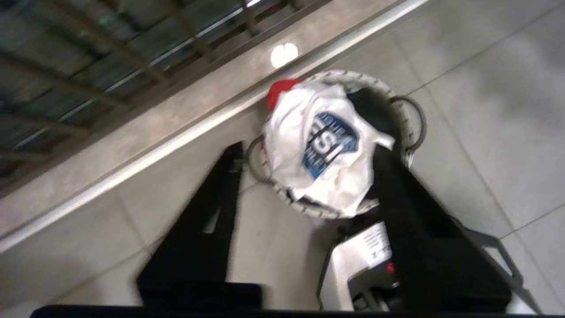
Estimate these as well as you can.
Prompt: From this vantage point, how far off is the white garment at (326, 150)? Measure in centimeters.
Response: It's roughly 62.8 cm from the lens.

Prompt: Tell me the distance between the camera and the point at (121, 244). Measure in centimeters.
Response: 107.6 cm, roughly.

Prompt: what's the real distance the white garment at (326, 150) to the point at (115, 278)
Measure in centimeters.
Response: That's roughly 98.3 cm.

